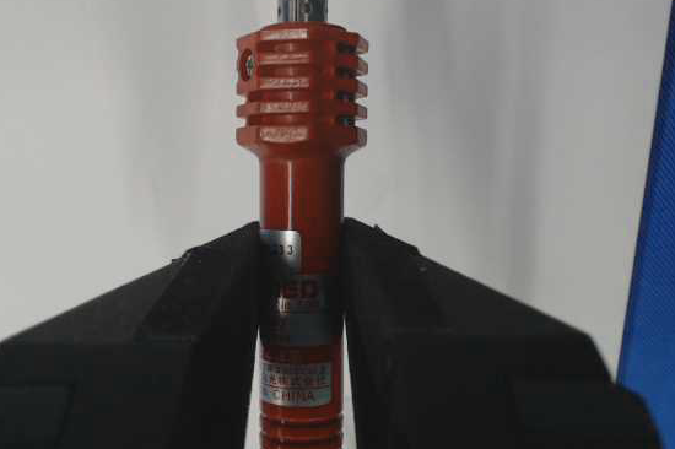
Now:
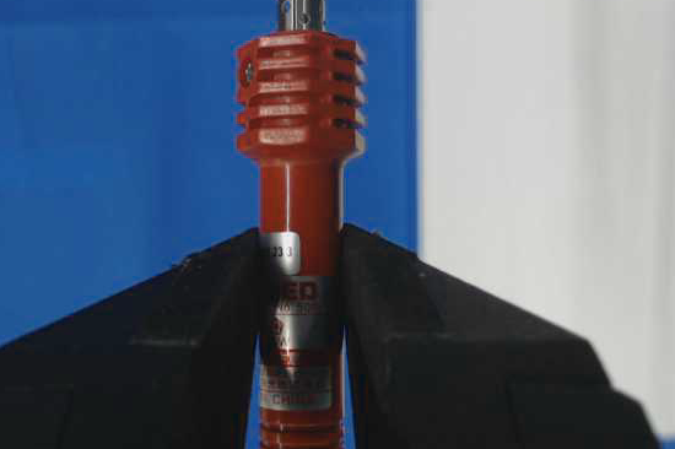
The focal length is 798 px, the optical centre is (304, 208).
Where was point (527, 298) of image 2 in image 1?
hidden
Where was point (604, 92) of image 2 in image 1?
[153, 80]
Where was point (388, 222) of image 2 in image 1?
out of view
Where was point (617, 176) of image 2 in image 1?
[193, 204]
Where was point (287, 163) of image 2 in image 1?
moved
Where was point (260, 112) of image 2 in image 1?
moved
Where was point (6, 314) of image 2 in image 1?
out of view
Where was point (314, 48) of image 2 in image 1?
moved
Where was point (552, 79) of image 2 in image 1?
[66, 60]
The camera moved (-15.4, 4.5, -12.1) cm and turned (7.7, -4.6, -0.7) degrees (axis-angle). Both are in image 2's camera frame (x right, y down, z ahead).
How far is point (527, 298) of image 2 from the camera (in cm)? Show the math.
Match in image 1: hidden, so can't triangulate
Depth ≈ 36.8 cm
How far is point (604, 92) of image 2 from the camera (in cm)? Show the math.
Match in image 1: (153, 80)
Lens distortion: small
Corrected for the turn = (153, 80) rotated by (-7.7, 4.6, 0.7) degrees = (221, 188)
Disparity in x = 221 − 604 = -383 px
Pixels from centre = 221 − 304 = -83 px
Depth = (focal length × move right − pixels from centre × move ahead) / disparity = (798 × (-15.4) − (-83) × (-12.1)) / (-383) = (-12289.2 − 1004.3) / (-383) = -13293.5 / (-383) = 34.7 cm
